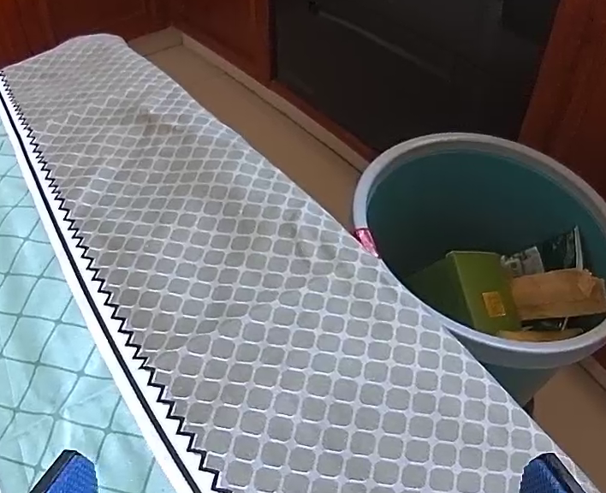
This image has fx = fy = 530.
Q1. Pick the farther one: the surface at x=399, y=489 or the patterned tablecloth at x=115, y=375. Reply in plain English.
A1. I think the patterned tablecloth at x=115, y=375.

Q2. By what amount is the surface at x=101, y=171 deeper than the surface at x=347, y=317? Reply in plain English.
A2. Something like 7.7 centimetres.

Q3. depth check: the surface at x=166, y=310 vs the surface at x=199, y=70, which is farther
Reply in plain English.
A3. The surface at x=199, y=70.

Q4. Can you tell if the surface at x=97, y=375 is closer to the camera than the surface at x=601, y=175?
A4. Yes

